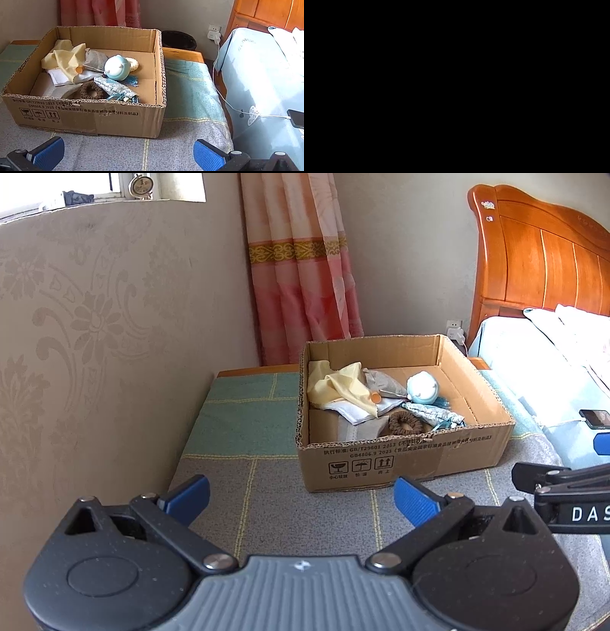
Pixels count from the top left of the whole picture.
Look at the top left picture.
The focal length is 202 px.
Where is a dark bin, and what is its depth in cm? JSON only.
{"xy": [178, 40], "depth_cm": 124.3}
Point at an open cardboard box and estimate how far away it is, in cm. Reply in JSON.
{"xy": [88, 117], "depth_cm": 28.3}
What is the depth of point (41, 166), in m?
0.095
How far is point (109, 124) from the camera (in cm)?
29.2
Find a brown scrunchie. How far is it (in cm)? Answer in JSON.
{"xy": [91, 90], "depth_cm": 36.1}
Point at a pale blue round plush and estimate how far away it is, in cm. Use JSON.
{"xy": [117, 67], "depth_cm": 36.2}
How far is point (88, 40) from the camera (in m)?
0.468
